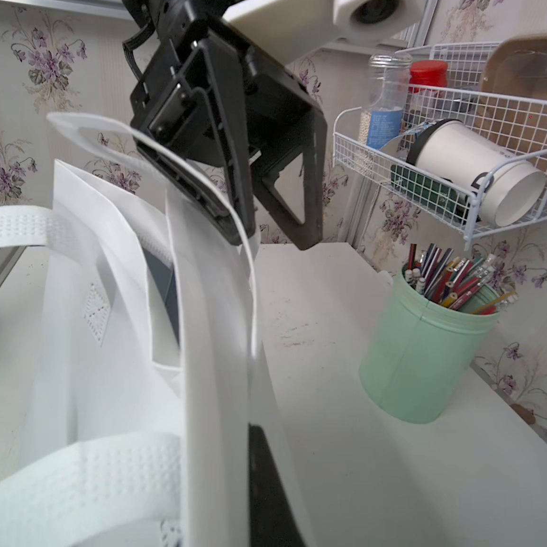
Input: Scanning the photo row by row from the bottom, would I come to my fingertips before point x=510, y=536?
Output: No.
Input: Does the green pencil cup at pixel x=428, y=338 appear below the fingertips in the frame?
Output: No.
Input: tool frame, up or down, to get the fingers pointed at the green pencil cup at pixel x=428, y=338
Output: Down.
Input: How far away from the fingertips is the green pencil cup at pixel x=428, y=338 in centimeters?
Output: ~31.7 centimeters.
